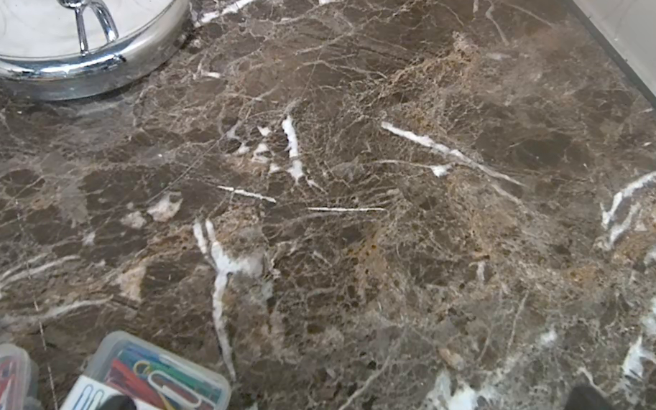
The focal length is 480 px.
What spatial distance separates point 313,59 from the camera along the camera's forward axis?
29.5 cm

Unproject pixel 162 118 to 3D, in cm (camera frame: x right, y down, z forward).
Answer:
(-9.0, -4.6, 26.6)

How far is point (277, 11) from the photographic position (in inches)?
12.24

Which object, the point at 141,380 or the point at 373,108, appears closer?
the point at 141,380

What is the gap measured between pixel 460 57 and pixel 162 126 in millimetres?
190

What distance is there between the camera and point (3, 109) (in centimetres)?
26.0

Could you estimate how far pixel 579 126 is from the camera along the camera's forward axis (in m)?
0.289

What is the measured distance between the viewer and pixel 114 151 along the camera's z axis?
0.835 ft

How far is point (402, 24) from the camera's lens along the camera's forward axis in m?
0.316

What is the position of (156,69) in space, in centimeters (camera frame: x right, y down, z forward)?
(-9.9, -7.5, 28.0)

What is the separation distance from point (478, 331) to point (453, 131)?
0.351 feet

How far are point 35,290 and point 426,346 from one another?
0.570 ft

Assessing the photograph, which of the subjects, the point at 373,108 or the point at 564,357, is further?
the point at 373,108

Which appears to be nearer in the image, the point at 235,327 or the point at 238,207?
the point at 235,327

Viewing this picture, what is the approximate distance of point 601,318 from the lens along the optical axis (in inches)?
9.32

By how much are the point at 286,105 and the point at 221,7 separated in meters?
0.086

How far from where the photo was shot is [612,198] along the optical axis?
0.879 feet

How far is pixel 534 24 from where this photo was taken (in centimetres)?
32.7

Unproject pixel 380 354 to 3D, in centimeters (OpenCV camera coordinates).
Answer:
(2.4, 6.0, 22.2)

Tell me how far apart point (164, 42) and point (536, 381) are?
0.830 ft

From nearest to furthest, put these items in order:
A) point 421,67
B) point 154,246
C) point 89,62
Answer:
point 154,246 → point 89,62 → point 421,67

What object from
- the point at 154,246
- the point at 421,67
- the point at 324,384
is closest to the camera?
the point at 324,384

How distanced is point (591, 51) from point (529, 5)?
0.177 ft
